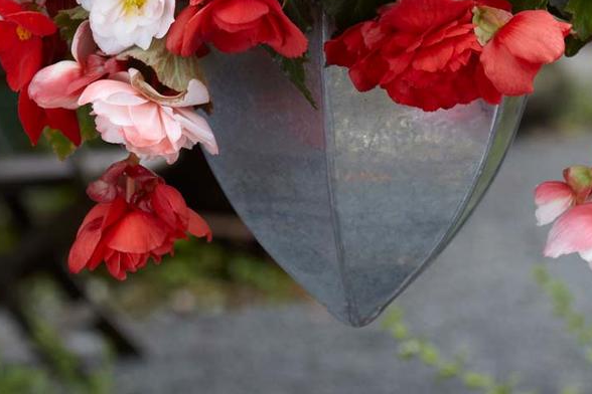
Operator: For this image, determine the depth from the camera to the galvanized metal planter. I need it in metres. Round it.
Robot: 1.5 metres
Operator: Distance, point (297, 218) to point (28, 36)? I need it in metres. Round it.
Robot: 0.2 metres
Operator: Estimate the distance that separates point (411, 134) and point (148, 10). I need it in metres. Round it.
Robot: 0.2 metres
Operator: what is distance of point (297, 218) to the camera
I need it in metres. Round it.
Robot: 1.6 metres
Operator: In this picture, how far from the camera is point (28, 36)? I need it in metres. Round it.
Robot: 1.5 metres
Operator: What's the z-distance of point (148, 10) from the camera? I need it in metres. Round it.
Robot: 1.4 metres
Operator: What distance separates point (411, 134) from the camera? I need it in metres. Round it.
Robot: 1.6 metres
